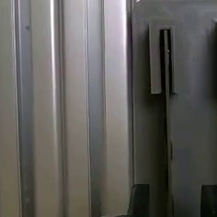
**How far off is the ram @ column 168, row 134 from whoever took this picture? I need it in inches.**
Depth: 7.2 inches.

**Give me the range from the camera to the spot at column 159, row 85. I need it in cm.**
Looks like 16.9 centimeters.

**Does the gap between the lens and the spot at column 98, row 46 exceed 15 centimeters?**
Yes.

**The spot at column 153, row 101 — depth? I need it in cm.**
Roughly 19.6 centimeters from the viewpoint.

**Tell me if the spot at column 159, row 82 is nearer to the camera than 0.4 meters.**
Yes.

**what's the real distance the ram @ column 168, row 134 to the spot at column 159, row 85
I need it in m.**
Roughly 0.029 meters.

